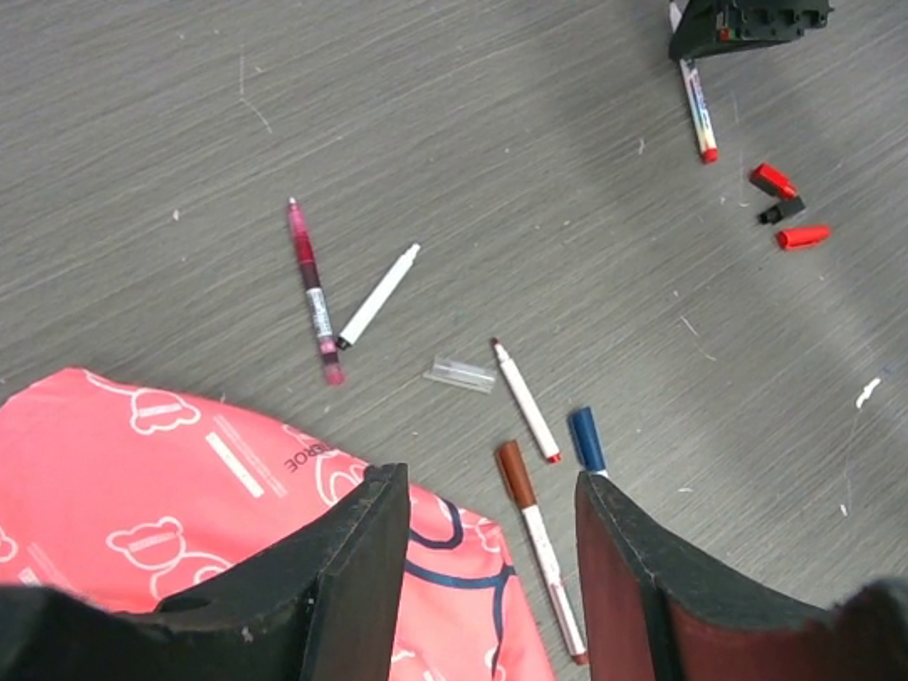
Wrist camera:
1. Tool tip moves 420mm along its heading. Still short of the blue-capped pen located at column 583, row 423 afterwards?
no
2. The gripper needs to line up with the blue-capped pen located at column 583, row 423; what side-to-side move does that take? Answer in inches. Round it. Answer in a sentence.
The lateral shift required before the jaws line up with the blue-capped pen located at column 583, row 423 is 2in to the right.
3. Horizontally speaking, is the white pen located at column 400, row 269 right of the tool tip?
no
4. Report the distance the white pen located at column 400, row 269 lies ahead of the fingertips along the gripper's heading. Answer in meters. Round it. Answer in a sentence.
In the pointing direction, the distance still to close between the jaws and the white pen located at column 400, row 269 is 0.24m.
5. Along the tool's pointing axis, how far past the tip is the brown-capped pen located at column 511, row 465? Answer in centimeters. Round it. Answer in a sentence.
Looking down the gripper's axis, the fingertips are behind the brown-capped pen located at column 511, row 465 by 15cm.
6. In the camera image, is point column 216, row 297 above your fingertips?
Yes.
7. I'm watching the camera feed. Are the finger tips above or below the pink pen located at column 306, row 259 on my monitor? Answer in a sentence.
The finger tips appear below the pink pen located at column 306, row 259 in the frame.
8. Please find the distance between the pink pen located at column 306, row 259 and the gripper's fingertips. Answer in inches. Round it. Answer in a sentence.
The separation between the fingertips and the pink pen located at column 306, row 259 measures 12in.
